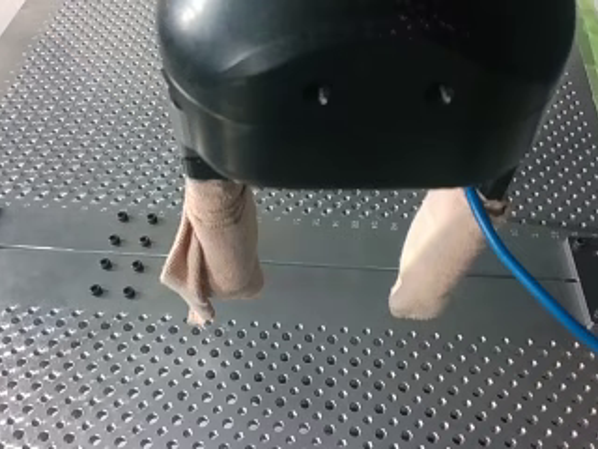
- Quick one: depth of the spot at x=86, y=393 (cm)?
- 46.0cm
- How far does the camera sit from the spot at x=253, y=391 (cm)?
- 46.1cm
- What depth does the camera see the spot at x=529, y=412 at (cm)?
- 45.2cm
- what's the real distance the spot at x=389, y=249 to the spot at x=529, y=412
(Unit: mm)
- 191mm
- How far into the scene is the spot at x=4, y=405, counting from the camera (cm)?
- 45.3cm
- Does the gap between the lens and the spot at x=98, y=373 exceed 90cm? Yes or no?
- No
